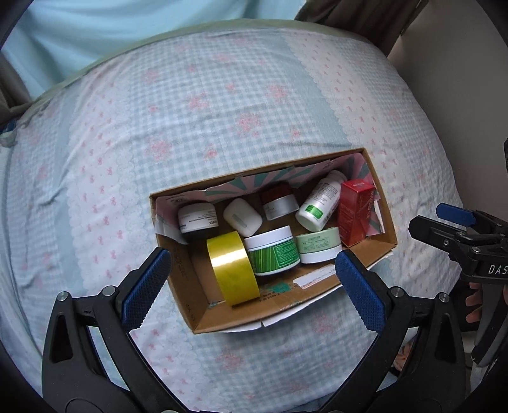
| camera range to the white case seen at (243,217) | 294 millimetres |
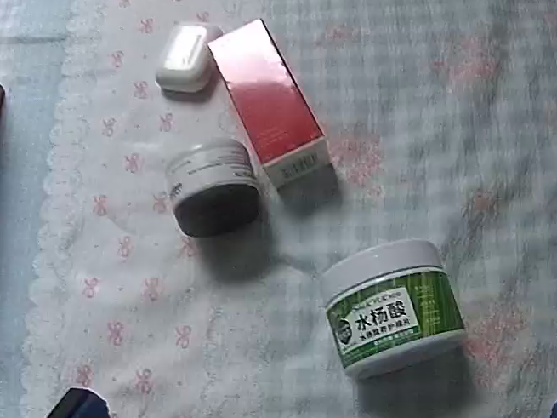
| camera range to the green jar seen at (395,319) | 247 millimetres |
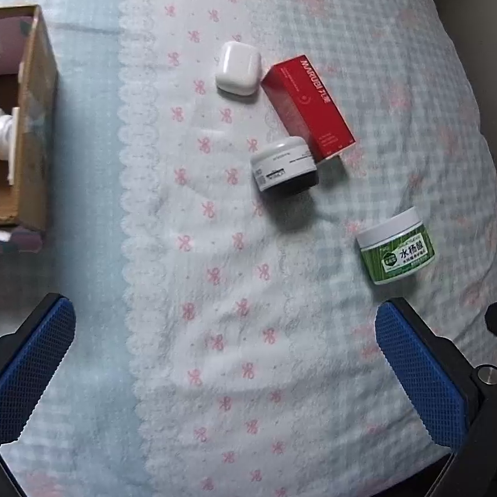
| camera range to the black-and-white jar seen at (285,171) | 298 millimetres |
